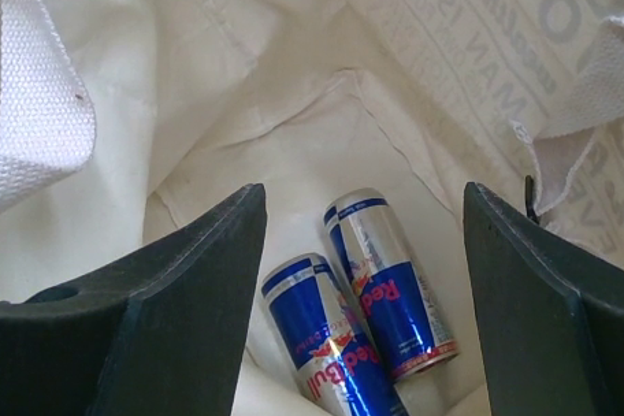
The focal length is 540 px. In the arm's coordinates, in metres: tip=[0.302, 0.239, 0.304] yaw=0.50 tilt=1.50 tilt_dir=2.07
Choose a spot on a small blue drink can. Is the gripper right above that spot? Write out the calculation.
Small blue drink can: at (342, 375)
Going straight down, the gripper lands at: (337, 378)
Gap right in the image ~ 0.003 m
Gap up in the image ~ 0.002 m
Image right, in the arm's axes = (cos(yaw), sin(yaw)) = (cos(0.50), sin(0.50)) = (0.878, 0.479)
Image up, in the arm's axes = (-sin(yaw), cos(yaw)) = (-0.479, 0.878)
Move = gap right * image right + gap up * image up = 0.003 * (0.878, 0.479) + 0.002 * (-0.479, 0.878) = (0.002, 0.003) m
Target = tip + move = (0.302, 0.239) + (0.002, 0.003) = (0.304, 0.242) m
Distance to move = sqrt(0.002**2 + 0.003**2) = 0.004 m
Lined up (within 0.02 m)? 0.004 < 0.02, so yes
